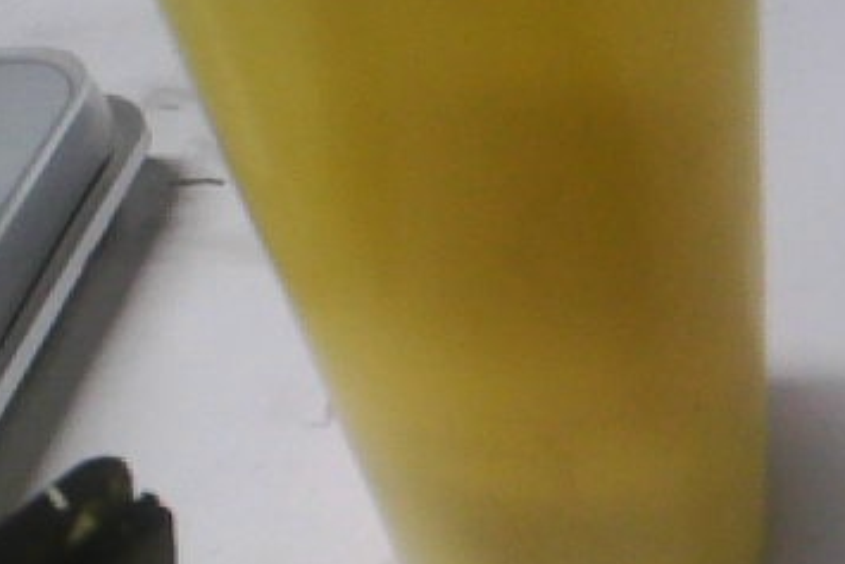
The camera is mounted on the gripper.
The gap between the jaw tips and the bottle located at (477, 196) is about 3 centimetres.
